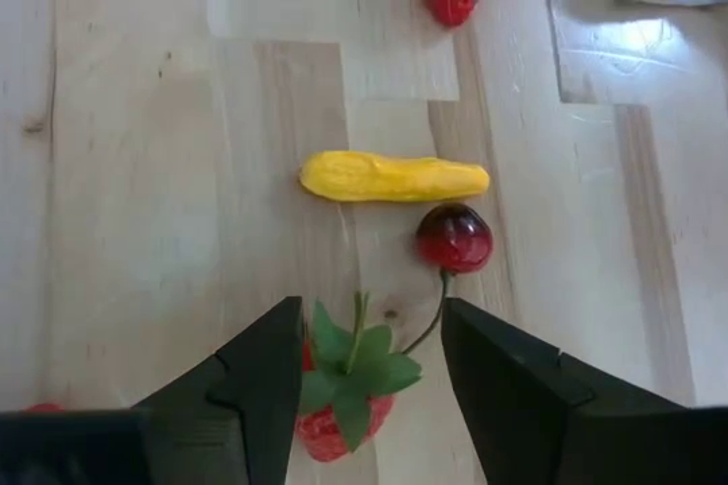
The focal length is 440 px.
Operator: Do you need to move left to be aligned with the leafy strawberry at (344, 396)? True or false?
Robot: True
